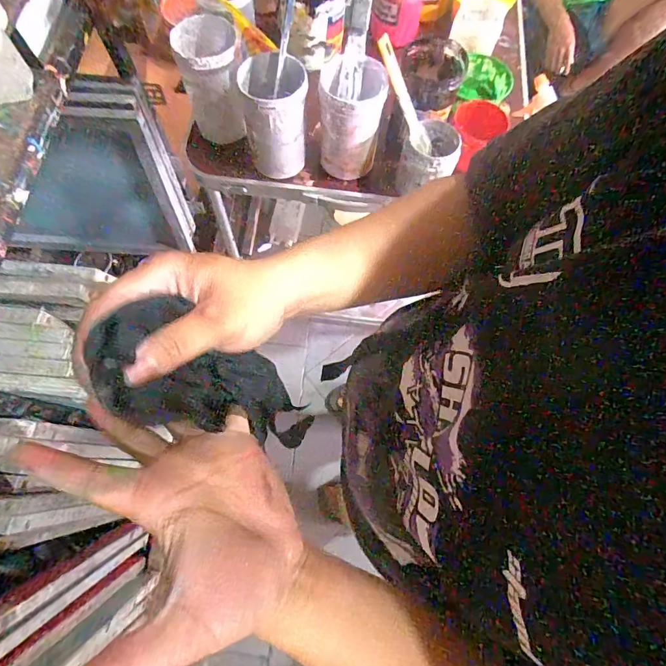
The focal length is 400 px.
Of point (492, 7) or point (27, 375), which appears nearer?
point (27, 375)

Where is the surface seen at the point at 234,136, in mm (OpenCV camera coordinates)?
(-154, -306, 615)

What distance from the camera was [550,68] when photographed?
4.568ft

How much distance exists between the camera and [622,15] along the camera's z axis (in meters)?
1.17

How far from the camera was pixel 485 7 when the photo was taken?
28.31 inches

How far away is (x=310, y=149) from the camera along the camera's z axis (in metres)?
0.69

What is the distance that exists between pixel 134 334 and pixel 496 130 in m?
0.71

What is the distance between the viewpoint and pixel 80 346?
0.18 meters

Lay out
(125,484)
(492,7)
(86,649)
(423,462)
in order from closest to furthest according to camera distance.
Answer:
(125,484) → (423,462) → (86,649) → (492,7)

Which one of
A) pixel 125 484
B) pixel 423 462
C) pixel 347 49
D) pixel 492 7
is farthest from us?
pixel 492 7

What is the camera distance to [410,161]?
1.928 ft

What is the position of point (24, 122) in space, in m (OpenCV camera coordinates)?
(-0.461, -0.315, 0.583)

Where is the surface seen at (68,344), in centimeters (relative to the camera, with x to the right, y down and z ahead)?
(-40.2, 1.6, 60.8)

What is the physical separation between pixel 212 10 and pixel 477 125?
0.48m

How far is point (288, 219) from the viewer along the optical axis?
1.32 metres

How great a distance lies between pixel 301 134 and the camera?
579 mm

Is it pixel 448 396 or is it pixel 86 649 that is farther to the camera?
pixel 86 649

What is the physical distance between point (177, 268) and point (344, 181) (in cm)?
50.8

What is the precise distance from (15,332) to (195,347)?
58.0 cm

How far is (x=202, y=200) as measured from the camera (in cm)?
119.1

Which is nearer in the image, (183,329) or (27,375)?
(183,329)

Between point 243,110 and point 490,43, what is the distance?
541 mm

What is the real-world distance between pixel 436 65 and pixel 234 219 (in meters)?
0.82
